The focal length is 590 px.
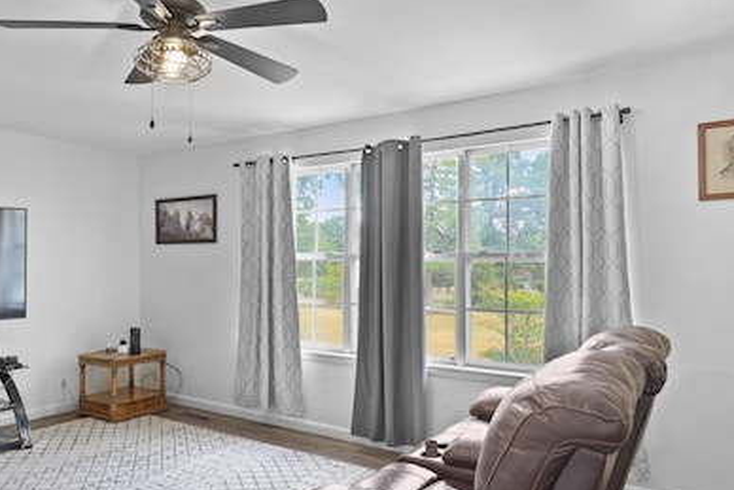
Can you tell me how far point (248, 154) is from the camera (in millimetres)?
5235

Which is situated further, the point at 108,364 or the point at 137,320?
the point at 137,320

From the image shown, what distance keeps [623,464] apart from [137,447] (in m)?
3.30

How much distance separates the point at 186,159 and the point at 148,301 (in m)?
1.51

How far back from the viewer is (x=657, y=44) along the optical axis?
133 inches

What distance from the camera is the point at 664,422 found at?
3.56m

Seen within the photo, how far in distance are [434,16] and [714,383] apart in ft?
8.15

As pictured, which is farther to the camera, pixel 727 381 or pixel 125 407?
pixel 125 407

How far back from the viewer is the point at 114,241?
563cm

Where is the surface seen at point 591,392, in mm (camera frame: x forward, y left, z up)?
(1473, -524, -356)

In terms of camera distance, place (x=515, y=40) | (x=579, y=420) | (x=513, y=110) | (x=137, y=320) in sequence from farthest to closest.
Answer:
(x=137, y=320) → (x=513, y=110) → (x=515, y=40) → (x=579, y=420)

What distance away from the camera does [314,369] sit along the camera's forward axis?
4813mm

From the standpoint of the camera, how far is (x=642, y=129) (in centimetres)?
371

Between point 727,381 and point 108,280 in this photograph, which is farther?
point 108,280

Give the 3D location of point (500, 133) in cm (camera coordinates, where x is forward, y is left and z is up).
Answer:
(414, -86, 73)

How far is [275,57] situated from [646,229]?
2342mm

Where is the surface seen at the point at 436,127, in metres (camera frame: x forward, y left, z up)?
(4.38, -0.46, 0.82)

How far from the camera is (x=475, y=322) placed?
4268 mm

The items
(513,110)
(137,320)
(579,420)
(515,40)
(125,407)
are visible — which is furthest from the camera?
(137,320)

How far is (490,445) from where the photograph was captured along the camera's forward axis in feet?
5.13

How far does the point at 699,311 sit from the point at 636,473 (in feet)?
3.25

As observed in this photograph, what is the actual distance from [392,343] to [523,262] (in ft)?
3.46

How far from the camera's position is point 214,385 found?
5320 millimetres
